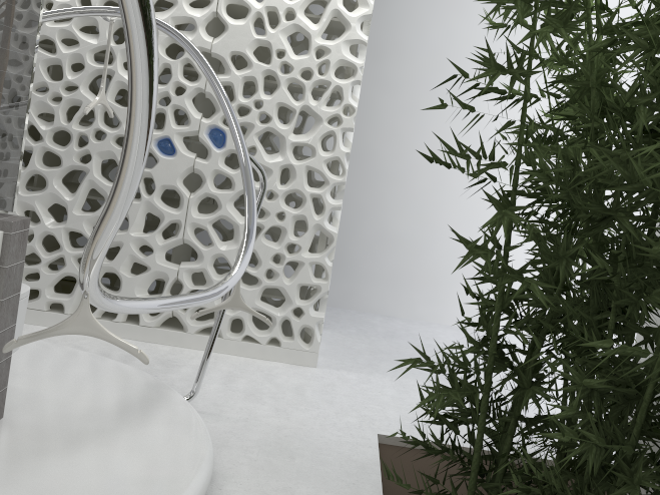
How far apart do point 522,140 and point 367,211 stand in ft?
17.0

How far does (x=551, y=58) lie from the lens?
142 inches

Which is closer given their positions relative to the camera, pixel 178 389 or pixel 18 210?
pixel 178 389

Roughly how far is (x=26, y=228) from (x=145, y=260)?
88.6 inches

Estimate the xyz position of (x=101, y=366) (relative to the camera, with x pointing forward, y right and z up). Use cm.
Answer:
(477, -120, -62)

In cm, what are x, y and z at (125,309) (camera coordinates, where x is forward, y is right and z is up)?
(316, -71, -21)

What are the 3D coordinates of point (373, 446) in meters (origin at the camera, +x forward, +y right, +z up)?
(4.60, 0.22, -1.01)

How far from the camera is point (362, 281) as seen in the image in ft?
26.9

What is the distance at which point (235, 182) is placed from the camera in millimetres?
5854

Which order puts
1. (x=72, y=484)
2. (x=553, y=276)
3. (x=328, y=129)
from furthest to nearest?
(x=328, y=129)
(x=553, y=276)
(x=72, y=484)

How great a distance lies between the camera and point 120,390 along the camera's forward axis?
14.5 ft

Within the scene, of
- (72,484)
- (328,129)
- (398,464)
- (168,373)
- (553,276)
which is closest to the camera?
(72,484)

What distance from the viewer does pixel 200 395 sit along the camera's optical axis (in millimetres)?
5025

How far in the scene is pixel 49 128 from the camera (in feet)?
19.2

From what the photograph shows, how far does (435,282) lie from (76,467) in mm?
5160

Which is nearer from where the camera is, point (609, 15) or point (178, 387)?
point (609, 15)

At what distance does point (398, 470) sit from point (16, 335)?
6.31ft

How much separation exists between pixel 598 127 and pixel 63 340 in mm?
3870

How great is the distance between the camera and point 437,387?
3012mm

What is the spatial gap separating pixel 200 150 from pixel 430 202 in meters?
2.45

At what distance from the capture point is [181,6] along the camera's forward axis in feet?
18.8

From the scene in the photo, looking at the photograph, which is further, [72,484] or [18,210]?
[18,210]

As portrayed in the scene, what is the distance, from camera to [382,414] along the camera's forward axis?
5.17 metres
